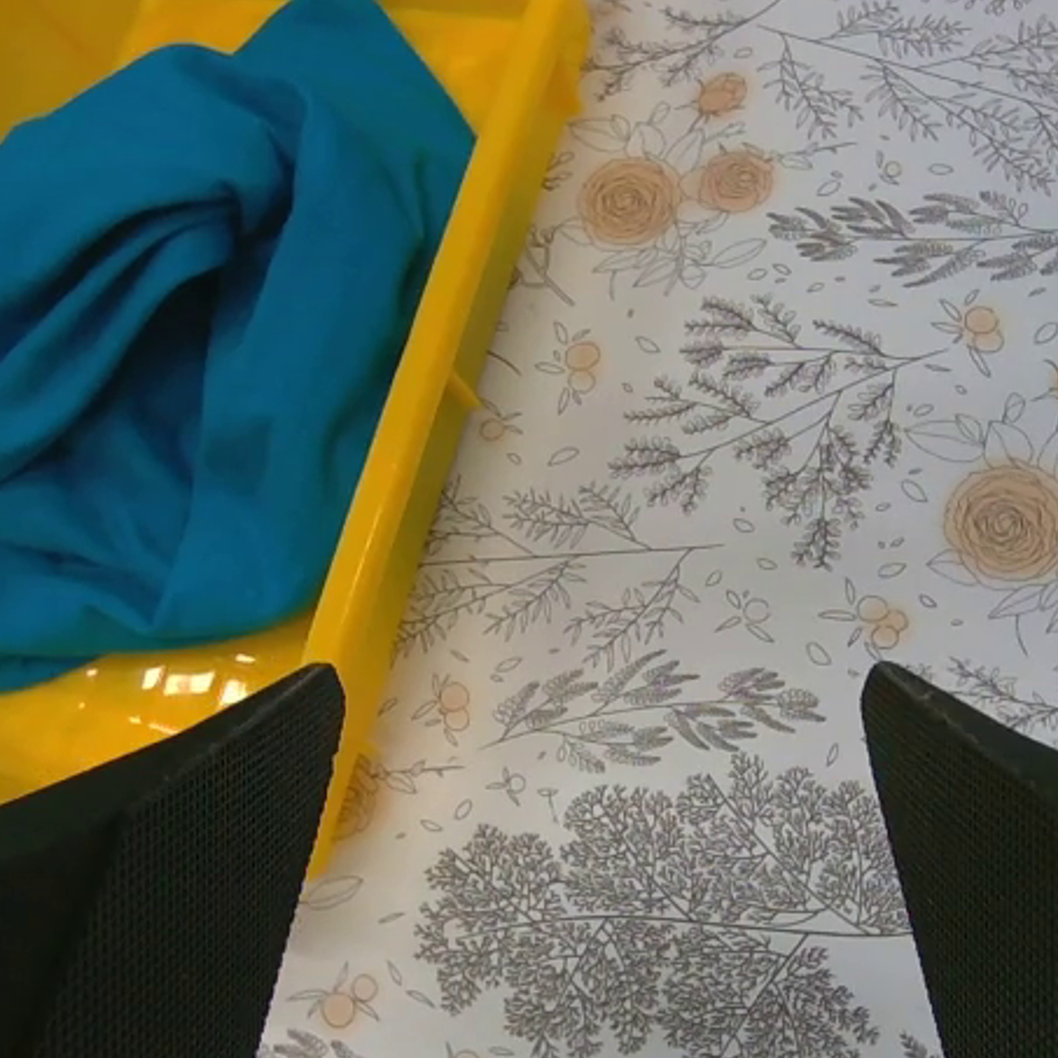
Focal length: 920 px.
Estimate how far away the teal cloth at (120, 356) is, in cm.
32.1
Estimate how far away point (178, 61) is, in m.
0.276
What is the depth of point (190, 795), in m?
0.096
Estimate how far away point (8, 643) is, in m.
0.317
